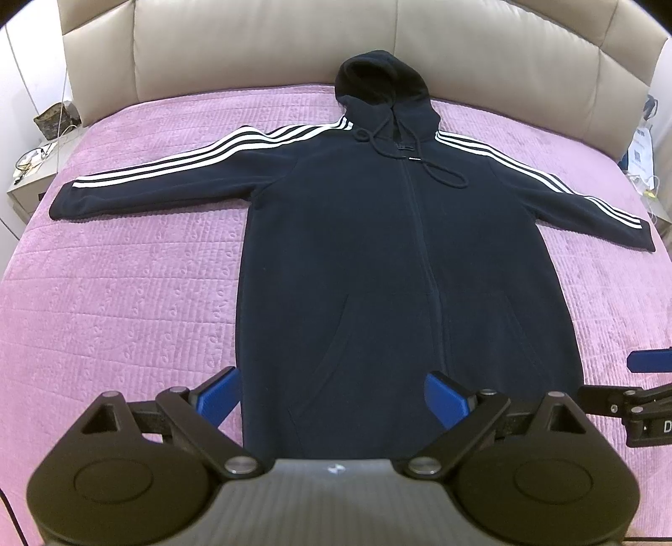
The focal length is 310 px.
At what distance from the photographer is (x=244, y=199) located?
1.663ft

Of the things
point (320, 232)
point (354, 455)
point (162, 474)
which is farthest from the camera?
point (320, 232)

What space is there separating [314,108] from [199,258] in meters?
0.452

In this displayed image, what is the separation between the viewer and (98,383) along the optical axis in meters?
0.350

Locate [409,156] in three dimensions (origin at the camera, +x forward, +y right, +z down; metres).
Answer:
(0.554, 0.145, -0.275)

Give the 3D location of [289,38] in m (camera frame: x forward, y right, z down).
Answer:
(0.544, -0.110, -0.613)

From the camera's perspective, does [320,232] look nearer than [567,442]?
No

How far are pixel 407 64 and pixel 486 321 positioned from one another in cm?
63.3

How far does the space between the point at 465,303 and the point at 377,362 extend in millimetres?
157

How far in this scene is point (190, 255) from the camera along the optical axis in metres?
0.451

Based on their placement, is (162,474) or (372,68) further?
(372,68)

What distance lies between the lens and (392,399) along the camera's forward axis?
0.364 meters

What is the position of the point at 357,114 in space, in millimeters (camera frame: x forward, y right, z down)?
(572, 45, -383)

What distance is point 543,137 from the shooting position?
0.626 metres

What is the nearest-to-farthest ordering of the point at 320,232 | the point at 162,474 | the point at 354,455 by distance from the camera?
1. the point at 162,474
2. the point at 354,455
3. the point at 320,232

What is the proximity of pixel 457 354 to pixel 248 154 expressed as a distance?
500mm

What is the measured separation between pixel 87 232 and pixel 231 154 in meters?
0.337

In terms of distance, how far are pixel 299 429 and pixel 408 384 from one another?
14.4 centimetres

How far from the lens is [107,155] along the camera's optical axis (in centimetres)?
55.9

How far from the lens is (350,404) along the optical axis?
362 mm

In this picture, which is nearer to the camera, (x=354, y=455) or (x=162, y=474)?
(x=162, y=474)

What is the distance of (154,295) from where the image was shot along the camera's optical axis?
42.0 cm

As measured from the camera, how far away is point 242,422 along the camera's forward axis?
35.4 cm
